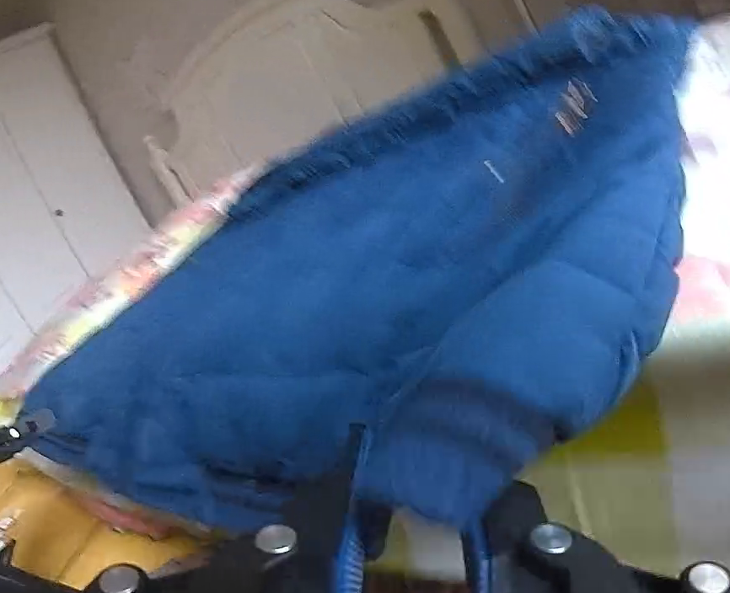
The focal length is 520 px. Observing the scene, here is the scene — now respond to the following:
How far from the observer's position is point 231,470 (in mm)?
182

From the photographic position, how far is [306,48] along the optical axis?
1499mm

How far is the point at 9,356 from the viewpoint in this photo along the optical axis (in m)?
1.917

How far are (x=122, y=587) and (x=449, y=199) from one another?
19.5 centimetres

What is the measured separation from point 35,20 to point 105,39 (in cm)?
75.0

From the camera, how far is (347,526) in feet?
0.268

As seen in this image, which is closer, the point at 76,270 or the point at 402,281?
the point at 402,281

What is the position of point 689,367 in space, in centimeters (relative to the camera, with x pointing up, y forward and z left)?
(-1.6, 10.5, -7.6)

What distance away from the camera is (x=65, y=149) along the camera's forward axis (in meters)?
2.229

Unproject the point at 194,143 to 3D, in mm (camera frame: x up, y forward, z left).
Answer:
(617, 1980, 698)

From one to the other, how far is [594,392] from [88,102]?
9.297 ft

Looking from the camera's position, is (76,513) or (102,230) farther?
(102,230)

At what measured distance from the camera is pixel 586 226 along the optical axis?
120 millimetres

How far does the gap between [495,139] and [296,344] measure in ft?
0.549

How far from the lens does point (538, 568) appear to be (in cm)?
7.0

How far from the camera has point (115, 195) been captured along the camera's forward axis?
242.1cm

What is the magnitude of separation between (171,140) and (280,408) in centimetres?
223.9

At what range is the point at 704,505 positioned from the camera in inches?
4.34

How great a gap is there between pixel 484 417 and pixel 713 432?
0.214 feet

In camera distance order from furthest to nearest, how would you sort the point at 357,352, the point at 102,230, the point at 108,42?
the point at 102,230, the point at 108,42, the point at 357,352

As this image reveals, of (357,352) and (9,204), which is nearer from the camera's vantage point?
(357,352)

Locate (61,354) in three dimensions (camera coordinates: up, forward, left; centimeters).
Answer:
(-6.2, 51.9, 34.5)

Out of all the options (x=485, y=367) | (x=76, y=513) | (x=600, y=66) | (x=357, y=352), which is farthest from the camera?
(x=76, y=513)
